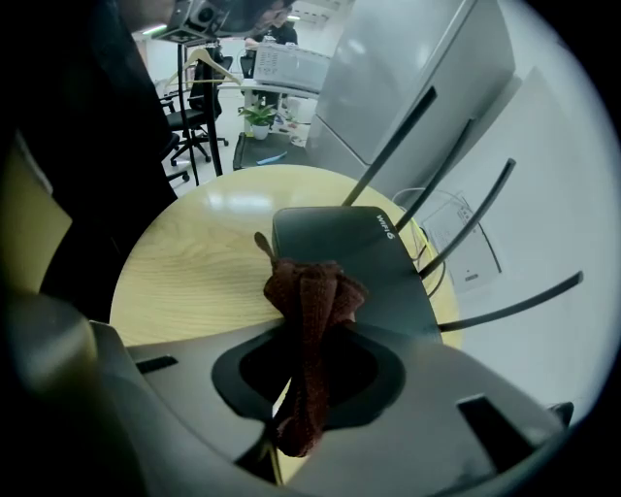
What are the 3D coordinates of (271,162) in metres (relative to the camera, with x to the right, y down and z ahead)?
(-0.187, -0.387, 0.613)

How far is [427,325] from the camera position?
151mm

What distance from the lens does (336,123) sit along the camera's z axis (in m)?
0.513

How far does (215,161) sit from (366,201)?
0.907m

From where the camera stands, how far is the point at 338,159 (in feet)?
1.836

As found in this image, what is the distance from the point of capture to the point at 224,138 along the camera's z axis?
4.072 feet

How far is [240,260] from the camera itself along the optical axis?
6.64 inches

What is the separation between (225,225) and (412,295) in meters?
0.269

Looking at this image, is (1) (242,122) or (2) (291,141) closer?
(2) (291,141)

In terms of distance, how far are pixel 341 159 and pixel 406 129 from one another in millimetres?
481

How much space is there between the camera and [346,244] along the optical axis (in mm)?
175

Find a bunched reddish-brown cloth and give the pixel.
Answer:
(309,288)

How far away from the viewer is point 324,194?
0.274 meters

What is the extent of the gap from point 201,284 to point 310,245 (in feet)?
0.439

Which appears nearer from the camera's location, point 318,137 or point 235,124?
point 318,137

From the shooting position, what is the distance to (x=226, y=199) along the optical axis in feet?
0.670

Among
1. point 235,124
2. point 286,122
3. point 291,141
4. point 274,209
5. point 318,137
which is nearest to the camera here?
point 274,209

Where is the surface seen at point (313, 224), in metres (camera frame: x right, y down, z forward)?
(0.003, -0.026, 0.175)
